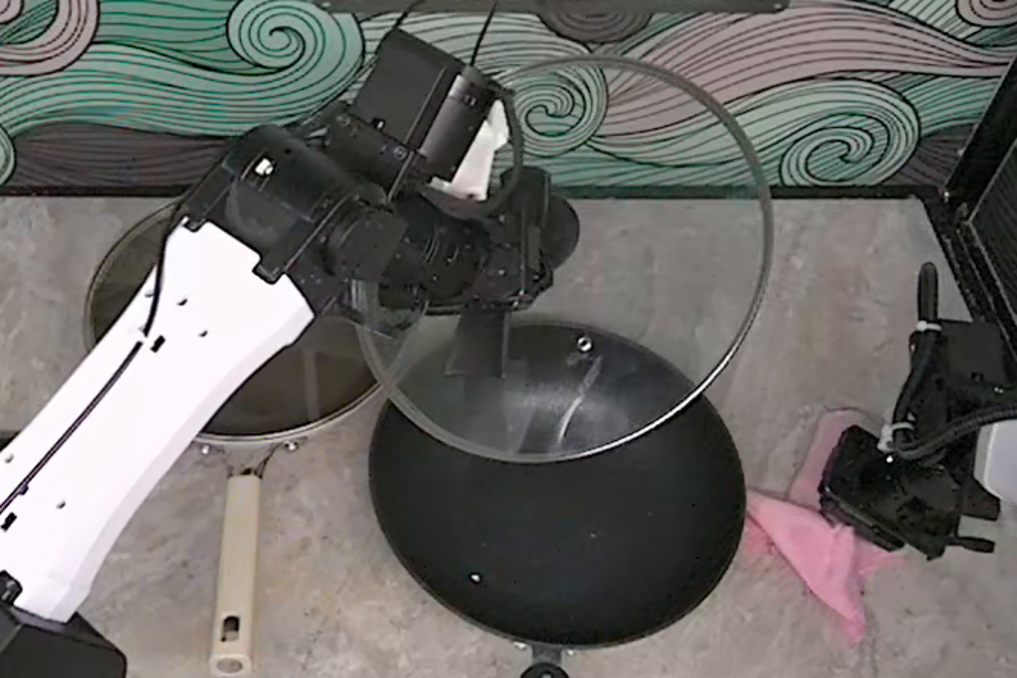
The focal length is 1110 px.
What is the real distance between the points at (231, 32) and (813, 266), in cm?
65.5
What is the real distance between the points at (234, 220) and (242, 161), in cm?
2.8
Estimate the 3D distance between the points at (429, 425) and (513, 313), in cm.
15.5
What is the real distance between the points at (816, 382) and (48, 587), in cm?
83.5
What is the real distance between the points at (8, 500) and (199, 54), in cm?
75.3
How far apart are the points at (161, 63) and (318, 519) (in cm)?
50.6
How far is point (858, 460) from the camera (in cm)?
87.8
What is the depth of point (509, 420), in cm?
92.0
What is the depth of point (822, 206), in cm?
123.3
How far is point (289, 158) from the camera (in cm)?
51.5
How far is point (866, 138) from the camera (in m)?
1.23
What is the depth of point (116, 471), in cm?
47.8
